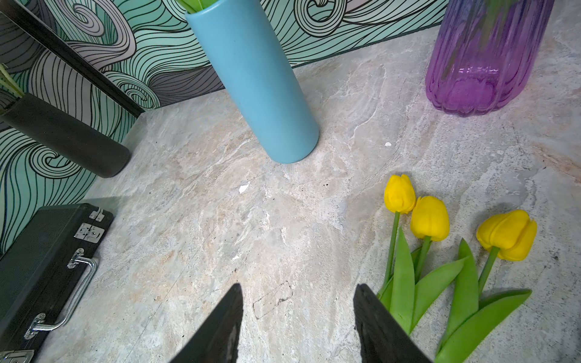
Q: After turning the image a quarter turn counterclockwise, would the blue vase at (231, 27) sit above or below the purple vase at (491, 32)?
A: below
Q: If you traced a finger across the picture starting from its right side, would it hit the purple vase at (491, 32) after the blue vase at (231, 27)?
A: no
